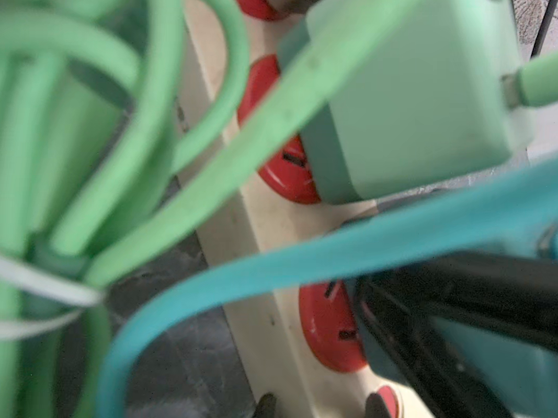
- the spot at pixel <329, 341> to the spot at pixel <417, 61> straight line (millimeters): 60
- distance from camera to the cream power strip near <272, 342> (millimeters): 83
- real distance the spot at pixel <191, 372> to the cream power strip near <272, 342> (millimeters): 21
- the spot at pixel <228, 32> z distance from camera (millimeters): 73
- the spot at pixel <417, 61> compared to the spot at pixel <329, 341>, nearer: spot at pixel <417, 61>
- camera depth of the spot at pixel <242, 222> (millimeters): 80
